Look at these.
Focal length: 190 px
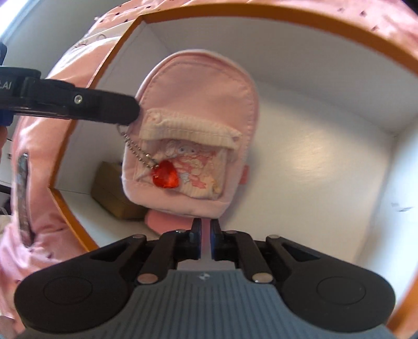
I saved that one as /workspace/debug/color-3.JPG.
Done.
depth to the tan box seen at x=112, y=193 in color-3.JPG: 0.191 metres
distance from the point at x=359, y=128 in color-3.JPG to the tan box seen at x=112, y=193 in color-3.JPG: 0.279 metres
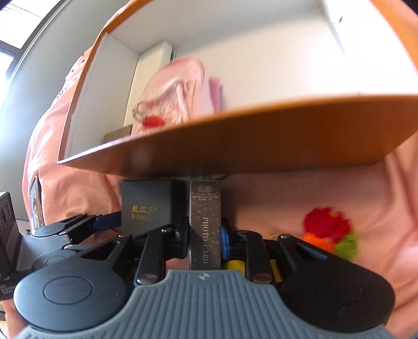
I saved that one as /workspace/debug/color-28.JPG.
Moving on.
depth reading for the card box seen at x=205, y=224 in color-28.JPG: 0.121 metres
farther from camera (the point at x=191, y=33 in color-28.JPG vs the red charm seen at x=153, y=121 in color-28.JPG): The point at x=191, y=33 in color-28.JPG
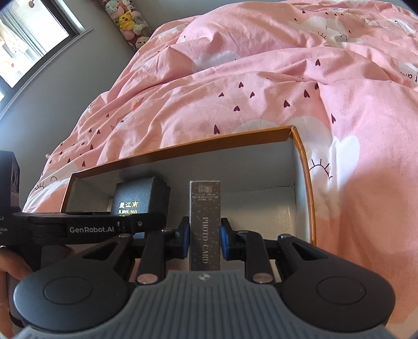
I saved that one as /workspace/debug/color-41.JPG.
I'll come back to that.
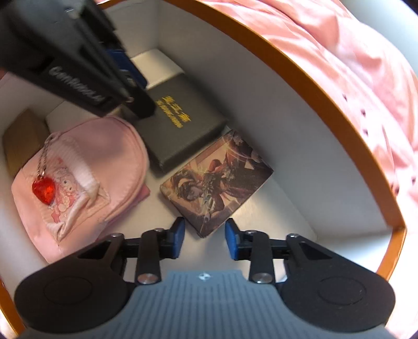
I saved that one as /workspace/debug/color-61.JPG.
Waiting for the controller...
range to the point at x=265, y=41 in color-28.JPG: 0.193 metres
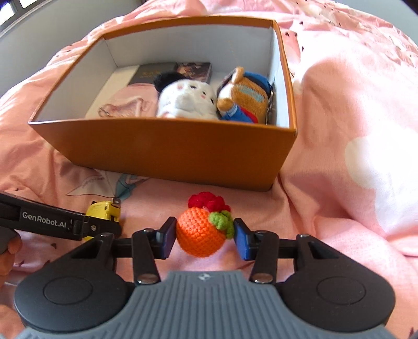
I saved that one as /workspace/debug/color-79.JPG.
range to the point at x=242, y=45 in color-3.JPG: 0.164 metres
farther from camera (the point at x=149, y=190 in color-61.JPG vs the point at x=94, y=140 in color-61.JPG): The point at x=149, y=190 in color-61.JPG
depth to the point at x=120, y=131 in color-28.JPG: 0.212 metres
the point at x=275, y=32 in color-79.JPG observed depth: 0.199 metres
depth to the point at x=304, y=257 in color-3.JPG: 0.069 metres
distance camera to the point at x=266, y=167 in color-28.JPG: 0.155 metres
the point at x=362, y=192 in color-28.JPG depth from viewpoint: 0.122 metres
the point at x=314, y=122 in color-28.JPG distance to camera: 0.071 metres
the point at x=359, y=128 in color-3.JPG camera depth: 0.164 metres
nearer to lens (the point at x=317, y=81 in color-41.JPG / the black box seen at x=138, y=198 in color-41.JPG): The black box seen at x=138, y=198 in color-41.JPG
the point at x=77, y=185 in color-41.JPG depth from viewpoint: 0.255 metres
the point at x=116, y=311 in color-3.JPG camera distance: 0.040 metres
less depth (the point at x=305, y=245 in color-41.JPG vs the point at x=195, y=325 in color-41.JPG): The point at x=195, y=325 in color-41.JPG
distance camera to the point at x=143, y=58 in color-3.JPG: 0.192 metres
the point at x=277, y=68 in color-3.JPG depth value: 0.174 metres
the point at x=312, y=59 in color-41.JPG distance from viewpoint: 0.271 metres
